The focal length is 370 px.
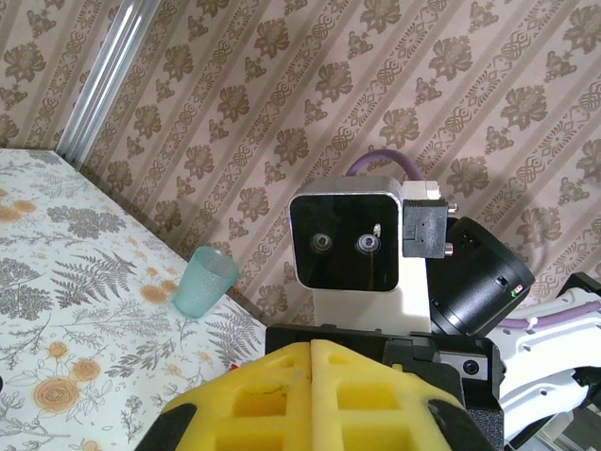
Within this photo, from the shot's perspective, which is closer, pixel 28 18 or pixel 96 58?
pixel 28 18

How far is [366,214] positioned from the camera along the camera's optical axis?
13.9cm

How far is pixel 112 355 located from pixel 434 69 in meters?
0.633

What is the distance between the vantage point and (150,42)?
0.727m

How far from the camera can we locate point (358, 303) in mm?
165

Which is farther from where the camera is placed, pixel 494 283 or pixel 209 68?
pixel 209 68

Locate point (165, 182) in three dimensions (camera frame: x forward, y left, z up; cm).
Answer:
(76.5, 27.9, 8.8)

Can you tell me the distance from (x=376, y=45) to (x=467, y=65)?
15.2cm

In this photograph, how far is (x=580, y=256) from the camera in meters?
0.587

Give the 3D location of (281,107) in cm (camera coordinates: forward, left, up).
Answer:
(67.9, 3.5, 21.8)

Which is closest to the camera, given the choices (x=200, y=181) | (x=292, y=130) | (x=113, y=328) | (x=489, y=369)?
(x=489, y=369)

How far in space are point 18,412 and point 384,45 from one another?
0.683 m

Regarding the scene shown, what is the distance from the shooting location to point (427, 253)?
0.140m

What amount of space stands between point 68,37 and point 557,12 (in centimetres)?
80.8

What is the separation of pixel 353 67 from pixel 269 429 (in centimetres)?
66.3

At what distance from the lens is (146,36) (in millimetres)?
727

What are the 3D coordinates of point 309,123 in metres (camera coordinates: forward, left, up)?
(0.670, -0.017, 0.186)

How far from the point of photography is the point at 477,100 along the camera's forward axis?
59.4cm

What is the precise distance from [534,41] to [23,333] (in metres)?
0.798

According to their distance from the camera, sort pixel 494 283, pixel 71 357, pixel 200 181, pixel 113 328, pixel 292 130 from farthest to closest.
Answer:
pixel 200 181 > pixel 292 130 > pixel 113 328 > pixel 71 357 > pixel 494 283

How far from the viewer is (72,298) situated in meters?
0.481

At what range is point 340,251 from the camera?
14.9 centimetres

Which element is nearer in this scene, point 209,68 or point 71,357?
point 71,357
